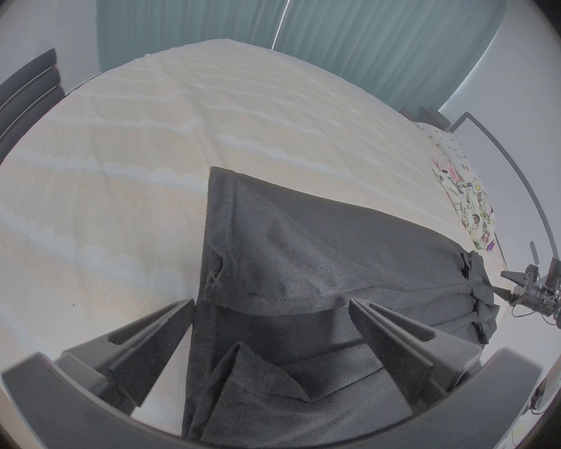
measured depth of the surface at column 169, row 93: 18 centimeters
camera range to the surface at column 397, row 85: 104 centimeters
the surface at column 137, row 117 depth from viewpoint: 14 centimeters
farther item, the surface at column 143, row 176 vs the surface at column 274, row 64: the surface at column 274, row 64
the surface at column 130, row 219 observed depth: 9 centimeters
